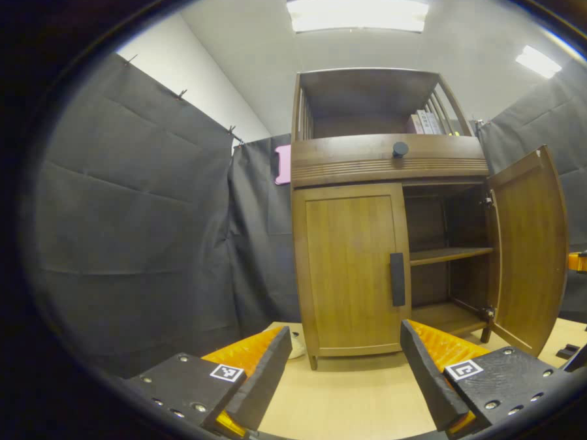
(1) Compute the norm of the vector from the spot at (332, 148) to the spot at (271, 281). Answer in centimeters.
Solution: About 107.4 cm.
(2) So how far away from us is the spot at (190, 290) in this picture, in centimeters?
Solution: About 102.5 cm.
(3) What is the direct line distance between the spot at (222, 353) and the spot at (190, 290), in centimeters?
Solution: About 113.3 cm.
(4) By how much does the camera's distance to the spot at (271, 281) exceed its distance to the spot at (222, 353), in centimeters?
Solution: About 122.2 cm.
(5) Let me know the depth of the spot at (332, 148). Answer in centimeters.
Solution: About 53.1 cm.
